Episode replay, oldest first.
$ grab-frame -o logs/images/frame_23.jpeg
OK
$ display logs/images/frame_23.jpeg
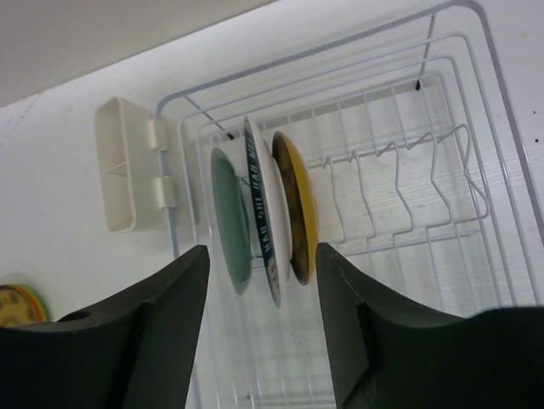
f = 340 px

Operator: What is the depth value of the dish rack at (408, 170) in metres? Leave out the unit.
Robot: 0.373
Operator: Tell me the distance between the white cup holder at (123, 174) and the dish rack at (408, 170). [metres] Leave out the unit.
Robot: 0.298
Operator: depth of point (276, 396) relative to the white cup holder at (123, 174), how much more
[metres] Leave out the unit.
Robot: 0.082
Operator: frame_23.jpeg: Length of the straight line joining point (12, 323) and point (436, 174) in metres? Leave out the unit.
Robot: 0.619
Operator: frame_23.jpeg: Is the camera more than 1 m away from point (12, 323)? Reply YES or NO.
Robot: NO.
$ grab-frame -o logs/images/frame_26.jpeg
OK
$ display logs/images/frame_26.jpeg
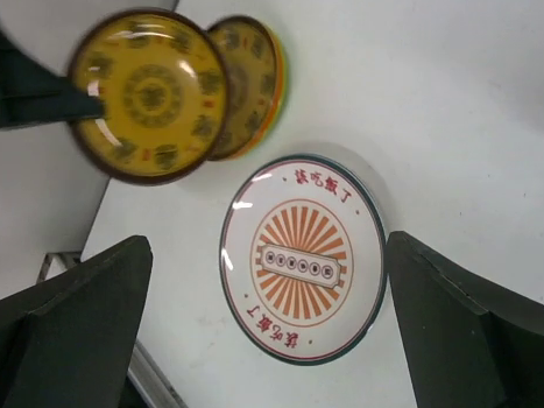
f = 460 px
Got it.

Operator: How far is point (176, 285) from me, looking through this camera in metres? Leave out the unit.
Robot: 0.529
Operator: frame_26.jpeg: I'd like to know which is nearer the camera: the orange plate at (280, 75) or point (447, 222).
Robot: point (447, 222)
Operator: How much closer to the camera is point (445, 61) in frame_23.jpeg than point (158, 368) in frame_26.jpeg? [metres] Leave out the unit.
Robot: 0.173
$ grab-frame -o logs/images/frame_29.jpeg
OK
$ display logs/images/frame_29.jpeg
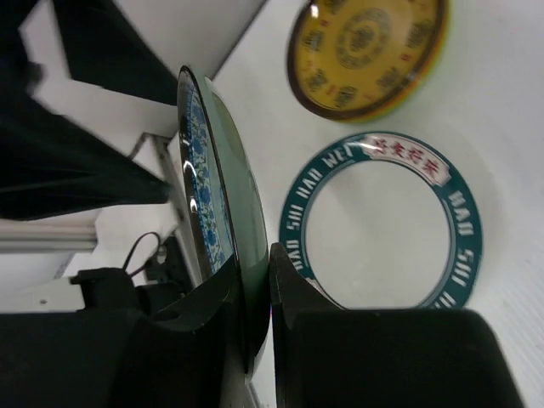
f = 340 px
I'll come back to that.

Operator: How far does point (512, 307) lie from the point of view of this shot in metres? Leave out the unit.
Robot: 0.228
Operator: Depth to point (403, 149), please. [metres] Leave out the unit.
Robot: 0.272
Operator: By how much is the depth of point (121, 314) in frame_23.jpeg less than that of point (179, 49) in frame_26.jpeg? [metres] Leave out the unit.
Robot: 0.317
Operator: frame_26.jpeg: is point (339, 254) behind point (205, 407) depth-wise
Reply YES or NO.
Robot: NO.
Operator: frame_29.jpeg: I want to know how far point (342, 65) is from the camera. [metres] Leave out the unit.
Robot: 0.312
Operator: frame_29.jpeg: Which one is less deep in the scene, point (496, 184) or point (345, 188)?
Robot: point (496, 184)
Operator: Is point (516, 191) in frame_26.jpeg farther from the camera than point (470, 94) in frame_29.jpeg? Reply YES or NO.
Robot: YES.
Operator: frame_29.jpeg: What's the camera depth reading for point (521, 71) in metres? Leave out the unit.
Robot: 0.236
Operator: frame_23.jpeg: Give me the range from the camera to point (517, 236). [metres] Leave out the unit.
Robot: 0.339
